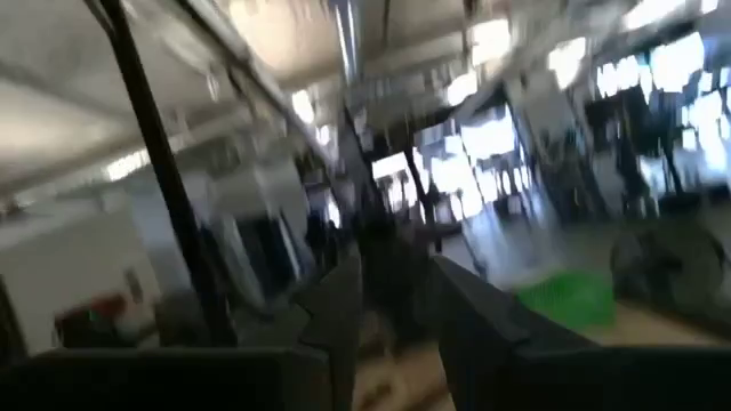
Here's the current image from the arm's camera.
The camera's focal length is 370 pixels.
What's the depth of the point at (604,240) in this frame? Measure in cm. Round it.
374
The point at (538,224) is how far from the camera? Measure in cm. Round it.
399
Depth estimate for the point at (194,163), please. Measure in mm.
3767
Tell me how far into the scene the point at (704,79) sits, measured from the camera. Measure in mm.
3623
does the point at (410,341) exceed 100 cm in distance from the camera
no
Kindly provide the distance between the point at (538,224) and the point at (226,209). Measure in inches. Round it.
130
